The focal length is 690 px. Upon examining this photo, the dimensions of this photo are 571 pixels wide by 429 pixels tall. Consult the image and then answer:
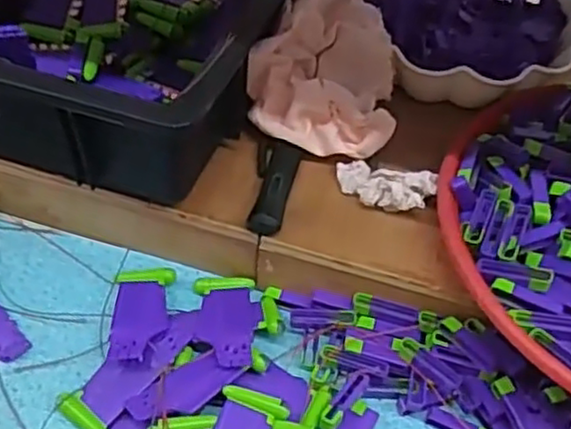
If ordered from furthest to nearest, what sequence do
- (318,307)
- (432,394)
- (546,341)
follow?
(318,307)
(432,394)
(546,341)

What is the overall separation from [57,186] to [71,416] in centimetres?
16.9

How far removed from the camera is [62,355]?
0.464 metres

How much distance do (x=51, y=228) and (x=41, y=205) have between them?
0.021 m

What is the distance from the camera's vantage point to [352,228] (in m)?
0.486

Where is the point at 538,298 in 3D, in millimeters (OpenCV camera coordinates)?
(157, 52, 422)

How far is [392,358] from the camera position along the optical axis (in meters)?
0.457

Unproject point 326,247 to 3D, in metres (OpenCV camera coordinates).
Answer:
(0.029, 0.023, 0.479)

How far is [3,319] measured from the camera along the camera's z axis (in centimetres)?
47.5

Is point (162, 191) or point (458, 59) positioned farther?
point (458, 59)

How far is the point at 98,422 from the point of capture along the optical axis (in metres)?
0.424

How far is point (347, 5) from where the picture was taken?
539 mm

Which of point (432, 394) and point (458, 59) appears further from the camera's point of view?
point (458, 59)

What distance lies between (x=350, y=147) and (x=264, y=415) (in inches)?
8.06

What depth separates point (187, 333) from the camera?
46.0 centimetres

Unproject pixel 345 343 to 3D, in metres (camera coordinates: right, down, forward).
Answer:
(0.041, 0.089, 0.466)

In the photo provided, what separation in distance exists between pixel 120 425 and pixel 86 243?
164 millimetres

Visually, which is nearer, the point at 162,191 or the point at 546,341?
the point at 546,341

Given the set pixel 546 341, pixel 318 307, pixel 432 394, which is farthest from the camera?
pixel 318 307

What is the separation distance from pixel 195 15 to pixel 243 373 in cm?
29.4

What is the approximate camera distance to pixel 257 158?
1.712ft

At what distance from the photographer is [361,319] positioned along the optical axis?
47.6 cm

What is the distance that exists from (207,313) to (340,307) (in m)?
0.094
